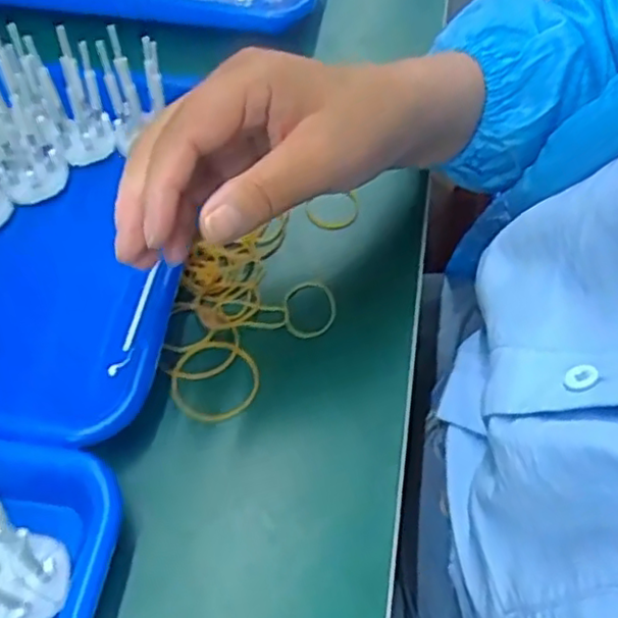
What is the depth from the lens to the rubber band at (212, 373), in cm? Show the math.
Opposite edges: (170, 380), (260, 380)
True size across the line of sight: about 4.6 cm
Apparent size = 260 - 170 = 90 px
Focal length: about 680 px
Depth = focal length * true size / apparent size = 680 * 4.6 / 90 = 34.8 cm
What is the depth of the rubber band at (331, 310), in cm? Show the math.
Opposite edges: (310, 280), (310, 339)
True size across the line of sight: about 3.2 cm
Apparent size = 339 - 280 = 59 px
Depth = focal length * true size / apparent size = 680 * 3.2 / 59 = 36.9 cm
